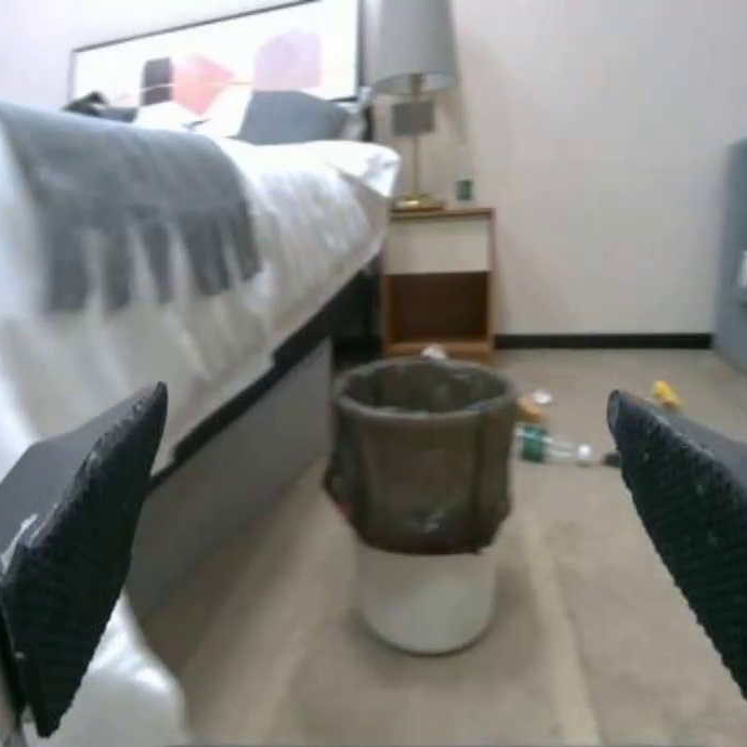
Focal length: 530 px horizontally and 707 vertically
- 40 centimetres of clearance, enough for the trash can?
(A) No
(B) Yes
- (B) Yes
